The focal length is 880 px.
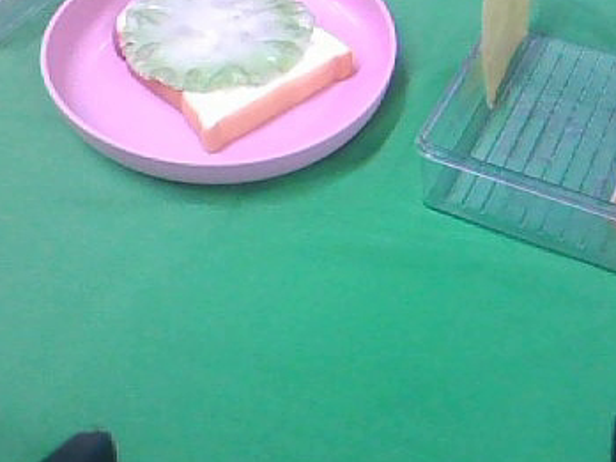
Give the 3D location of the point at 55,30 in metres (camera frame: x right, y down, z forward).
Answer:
(-0.146, -0.116, 0.528)

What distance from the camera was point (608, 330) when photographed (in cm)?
41.5

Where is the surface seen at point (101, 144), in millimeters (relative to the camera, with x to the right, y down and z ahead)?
(-107, -45, 469)

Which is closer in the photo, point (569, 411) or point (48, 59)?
point (569, 411)

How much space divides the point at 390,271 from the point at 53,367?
165 mm

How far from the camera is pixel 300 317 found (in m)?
0.423

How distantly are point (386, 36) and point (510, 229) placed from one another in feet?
0.477

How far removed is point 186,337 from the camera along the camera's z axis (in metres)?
0.417

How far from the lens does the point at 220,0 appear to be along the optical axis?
1.816 feet

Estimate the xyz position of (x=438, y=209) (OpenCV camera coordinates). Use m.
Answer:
(0.069, -0.011, 0.466)

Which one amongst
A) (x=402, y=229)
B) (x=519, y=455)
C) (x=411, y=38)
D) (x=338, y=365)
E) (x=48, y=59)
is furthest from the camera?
(x=411, y=38)

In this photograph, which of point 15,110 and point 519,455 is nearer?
point 519,455

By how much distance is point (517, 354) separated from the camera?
1.336 ft

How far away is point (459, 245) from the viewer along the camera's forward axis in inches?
17.77

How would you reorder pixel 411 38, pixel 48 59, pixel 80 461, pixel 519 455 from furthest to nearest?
pixel 411 38 → pixel 48 59 → pixel 519 455 → pixel 80 461

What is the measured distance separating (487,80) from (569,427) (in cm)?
20.7

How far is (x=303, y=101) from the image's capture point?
0.521 metres

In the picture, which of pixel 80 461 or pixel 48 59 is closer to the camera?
pixel 80 461

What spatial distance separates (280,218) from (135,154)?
8.1 cm

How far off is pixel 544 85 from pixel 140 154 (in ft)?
0.802

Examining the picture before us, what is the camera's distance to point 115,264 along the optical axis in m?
0.446

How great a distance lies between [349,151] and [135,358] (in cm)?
17.0

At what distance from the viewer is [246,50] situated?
0.519 meters
